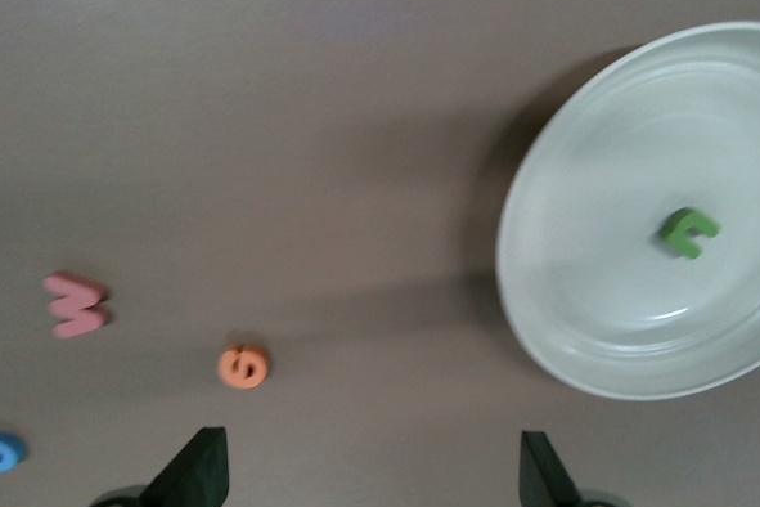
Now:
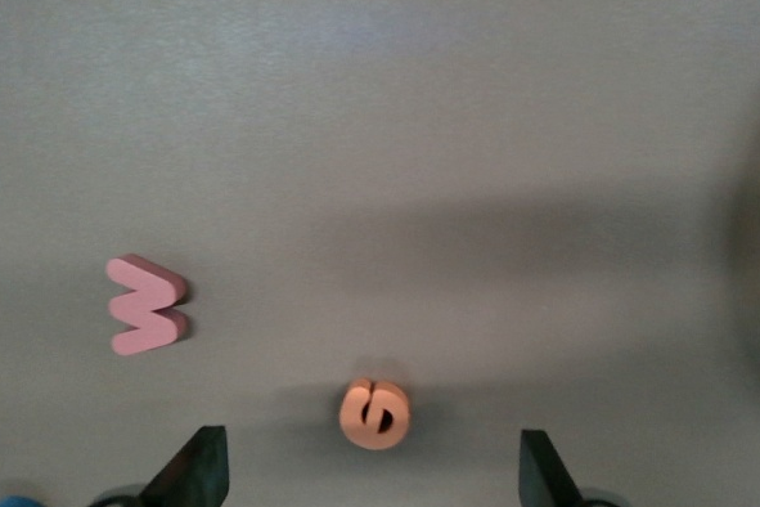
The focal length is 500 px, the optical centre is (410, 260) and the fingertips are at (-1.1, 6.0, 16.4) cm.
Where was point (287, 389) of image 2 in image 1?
[179, 353]
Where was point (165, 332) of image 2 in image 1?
[91, 322]
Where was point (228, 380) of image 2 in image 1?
[139, 349]
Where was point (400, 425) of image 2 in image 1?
[261, 371]
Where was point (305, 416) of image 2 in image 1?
[192, 369]
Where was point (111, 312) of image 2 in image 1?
[50, 311]
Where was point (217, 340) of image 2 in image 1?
[130, 324]
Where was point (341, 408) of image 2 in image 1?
[217, 364]
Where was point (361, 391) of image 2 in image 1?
[232, 353]
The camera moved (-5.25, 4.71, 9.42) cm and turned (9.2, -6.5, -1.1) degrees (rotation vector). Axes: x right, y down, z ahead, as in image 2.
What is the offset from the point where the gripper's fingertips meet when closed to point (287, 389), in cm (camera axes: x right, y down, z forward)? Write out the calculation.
Same point in image 1: (179, 353)
Lens distortion: small
With the camera's turn undone = (179, 353) rotated by (-9.2, 6.5, 1.1) degrees = (234, 429)
Disparity in x = 234 - 287 = -53 px
Pixels from centre = 234 - 410 = -176 px
Depth = (focal length × move right - pixels from centre × move ahead) / disparity = (500 × (-5.25) - (-176) × 9.42) / (-53) = (-2625 - (-1657.92)) / (-53) = -967.08 / (-53) = 18.2 cm
Right of the camera = (x - centre x) × depth / focal length = (287 - 410) × 18.2 / 500 = -4.5 cm
Down from the camera = (y - centre y) × depth / focal length = (389 - 260) × 18.2 / 500 = 4.7 cm
From the fingertips = (right, down, depth) - fingertips = (-4.5, 4.7, 18.2) - (-1.1, 6.0, 16.4) = (-3.4, -1.3, 1.8) cm
If I closed now, would that point be between the fingertips? no
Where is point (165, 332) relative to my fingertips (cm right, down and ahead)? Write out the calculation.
Same point in image 1: (91, 322)
Lens distortion: small
With the camera's turn undone = (91, 322) rotated by (-9.2, 6.5, 1.1) degrees = (156, 394)
Disparity in y = 394 - 332 = 62 px
Pixels from centre = 394 - 260 = 134 px
Depth = (focal length × move down - pixels from centre × move ahead) / disparity = (500 × 4.71 - 134 × 9.42) / 62 = (2355 - 1262.28) / 62 = 1092.72 / 62 = 17.6 cm
Right of the camera = (x - centre x) × depth / focal length = (165 - 410) × 17.6 / 500 = -8.6 cm
Down from the camera = (y - centre y) × depth / focal length = (332 - 260) × 17.6 / 500 = 2.5 cm
From the fingertips = (right, down, depth) - fingertips = (-8.6, 2.5, 17.6) - (-1.1, 6.0, 16.4) = (-7.5, -3.5, 1.2) cm
If I closed now, would that point be between the fingertips? no
